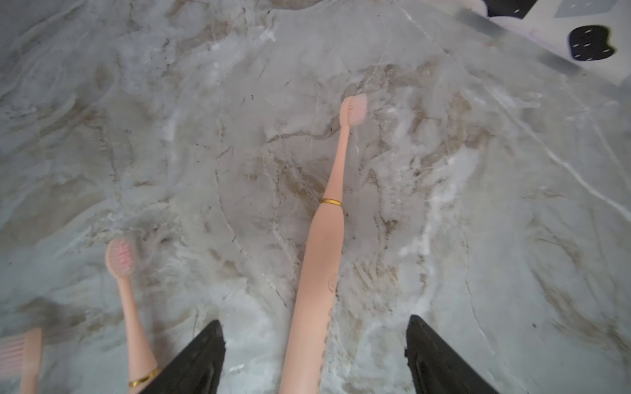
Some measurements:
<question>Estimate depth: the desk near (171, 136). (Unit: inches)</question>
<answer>6.1 inches from the camera.</answer>
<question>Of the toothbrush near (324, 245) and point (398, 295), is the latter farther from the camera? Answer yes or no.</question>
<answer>yes</answer>
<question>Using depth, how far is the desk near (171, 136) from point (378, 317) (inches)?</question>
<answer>About 7.4 inches apart.</answer>
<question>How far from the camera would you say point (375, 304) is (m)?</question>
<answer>Around 0.159 meters.</answer>
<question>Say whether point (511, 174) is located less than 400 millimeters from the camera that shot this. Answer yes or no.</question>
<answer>yes</answer>
